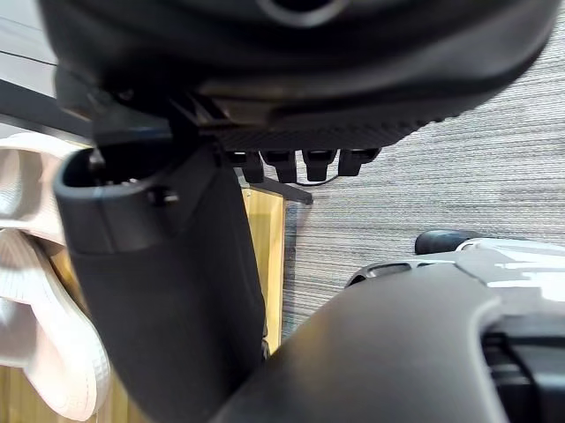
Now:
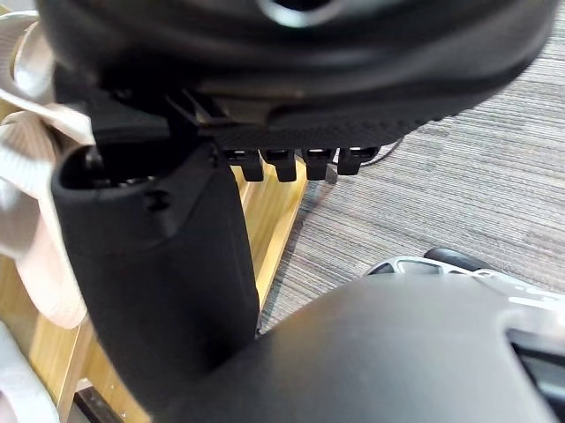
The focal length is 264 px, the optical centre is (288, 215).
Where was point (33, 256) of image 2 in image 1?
[38, 359]
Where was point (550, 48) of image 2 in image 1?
hidden
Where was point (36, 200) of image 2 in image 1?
[28, 307]
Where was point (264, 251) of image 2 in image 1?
[266, 287]
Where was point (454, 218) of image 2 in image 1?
[430, 200]
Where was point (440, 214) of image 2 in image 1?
[416, 200]
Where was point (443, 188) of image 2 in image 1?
[410, 175]
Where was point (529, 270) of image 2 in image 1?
[516, 226]
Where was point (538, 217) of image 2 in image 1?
[504, 174]
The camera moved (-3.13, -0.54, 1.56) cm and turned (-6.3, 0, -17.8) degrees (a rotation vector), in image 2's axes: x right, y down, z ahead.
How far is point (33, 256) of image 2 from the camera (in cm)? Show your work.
Same point in image 1: (38, 359)
Lens distortion: too large to triangulate
Estimated depth ≈ 23.0 cm
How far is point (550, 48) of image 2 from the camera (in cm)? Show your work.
Same point in image 1: hidden, so can't triangulate
Estimated depth ≈ 44.2 cm
